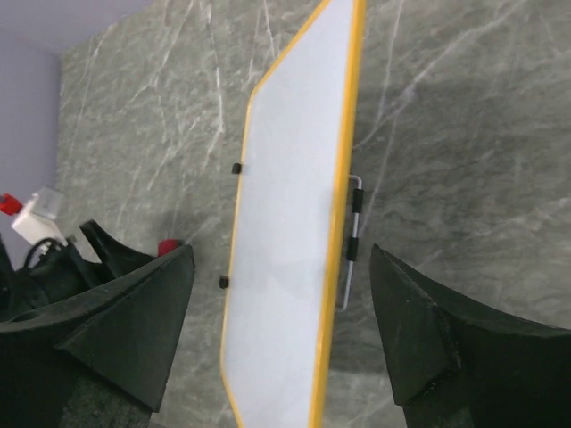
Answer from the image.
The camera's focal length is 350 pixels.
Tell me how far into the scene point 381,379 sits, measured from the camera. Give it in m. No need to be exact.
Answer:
0.36m.
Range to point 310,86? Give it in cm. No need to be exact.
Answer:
25cm.
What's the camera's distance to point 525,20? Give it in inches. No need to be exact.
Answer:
13in.
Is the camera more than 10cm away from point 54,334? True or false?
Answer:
False.
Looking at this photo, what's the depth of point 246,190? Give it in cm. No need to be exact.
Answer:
41cm.
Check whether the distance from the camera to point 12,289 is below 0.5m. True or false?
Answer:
True.
